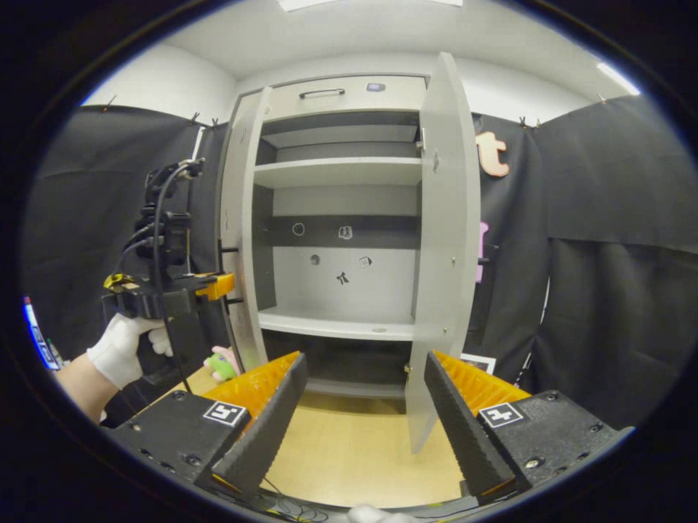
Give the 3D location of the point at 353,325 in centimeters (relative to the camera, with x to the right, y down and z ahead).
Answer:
(1.2, 20.1, 62.7)

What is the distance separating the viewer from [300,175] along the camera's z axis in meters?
0.583

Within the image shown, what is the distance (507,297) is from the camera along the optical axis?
930 millimetres

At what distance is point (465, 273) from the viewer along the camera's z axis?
0.692 feet

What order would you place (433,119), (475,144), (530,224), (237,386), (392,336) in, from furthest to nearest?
(530,224)
(392,336)
(433,119)
(475,144)
(237,386)

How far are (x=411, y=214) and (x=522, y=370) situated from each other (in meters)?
1.235

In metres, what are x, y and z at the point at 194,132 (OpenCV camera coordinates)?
(-0.826, -0.767, 0.832)

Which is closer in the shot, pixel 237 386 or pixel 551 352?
pixel 237 386

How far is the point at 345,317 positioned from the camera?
73.4cm

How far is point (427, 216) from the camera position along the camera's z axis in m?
0.405

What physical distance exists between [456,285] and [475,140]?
0.180m

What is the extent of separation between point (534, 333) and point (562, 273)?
0.422m

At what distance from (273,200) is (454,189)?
73.1cm

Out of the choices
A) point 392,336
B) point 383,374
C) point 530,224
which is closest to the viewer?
point 392,336

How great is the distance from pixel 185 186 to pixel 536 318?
6.378 feet

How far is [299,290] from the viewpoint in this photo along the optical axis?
86.4 centimetres

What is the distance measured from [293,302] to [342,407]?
19.20 inches

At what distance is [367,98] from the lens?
1.390 feet

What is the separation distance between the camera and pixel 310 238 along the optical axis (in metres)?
0.829

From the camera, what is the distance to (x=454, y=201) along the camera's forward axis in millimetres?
239

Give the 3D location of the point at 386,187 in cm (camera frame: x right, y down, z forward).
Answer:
(12.5, -28.6, 75.2)

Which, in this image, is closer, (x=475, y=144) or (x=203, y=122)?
(x=475, y=144)

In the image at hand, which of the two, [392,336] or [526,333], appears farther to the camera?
[526,333]
